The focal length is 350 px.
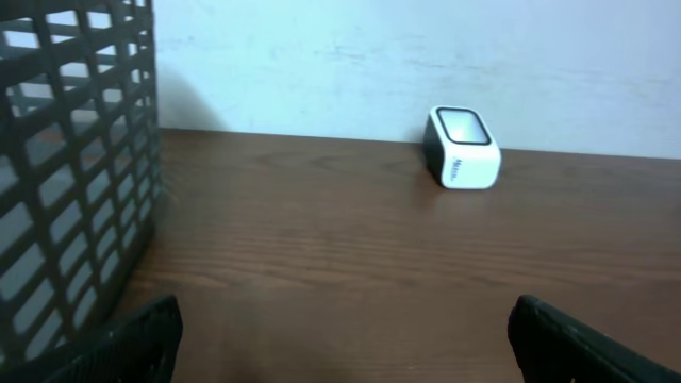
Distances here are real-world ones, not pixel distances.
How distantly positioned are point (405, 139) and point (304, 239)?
0.336 m

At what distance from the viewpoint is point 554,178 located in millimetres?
582

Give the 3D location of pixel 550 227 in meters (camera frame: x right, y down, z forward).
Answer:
(0.273, 0.046, 0.452)

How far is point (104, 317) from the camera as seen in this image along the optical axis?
0.262m

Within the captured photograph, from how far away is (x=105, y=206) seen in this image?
231 millimetres

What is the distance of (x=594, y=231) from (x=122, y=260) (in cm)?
54.0

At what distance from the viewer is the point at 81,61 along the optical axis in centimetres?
18.5

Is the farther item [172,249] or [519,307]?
[172,249]

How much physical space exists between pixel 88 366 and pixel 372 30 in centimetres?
54.7

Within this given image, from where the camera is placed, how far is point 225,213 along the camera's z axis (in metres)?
0.403

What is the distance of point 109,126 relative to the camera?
0.222 meters

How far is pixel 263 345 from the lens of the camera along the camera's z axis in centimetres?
26.8

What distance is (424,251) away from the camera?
1.254ft

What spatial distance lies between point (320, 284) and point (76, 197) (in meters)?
0.205

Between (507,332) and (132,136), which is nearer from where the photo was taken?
(132,136)

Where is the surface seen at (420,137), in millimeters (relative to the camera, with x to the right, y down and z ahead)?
(144, -101, 639)

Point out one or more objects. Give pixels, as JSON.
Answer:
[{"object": "large dark grey mesh basket", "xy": [64, 182]}]
